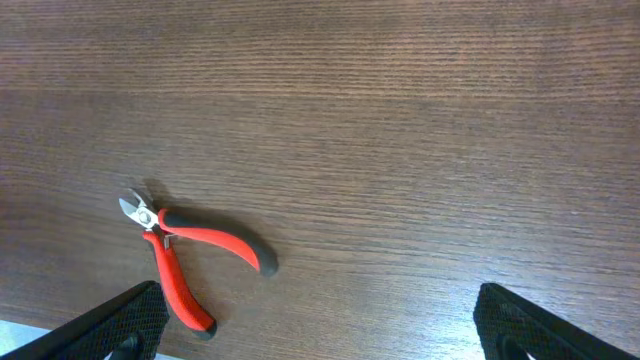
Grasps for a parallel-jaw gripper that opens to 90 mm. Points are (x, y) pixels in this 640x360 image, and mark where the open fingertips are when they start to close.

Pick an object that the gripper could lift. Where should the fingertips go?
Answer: [[151, 258], [201, 273]]

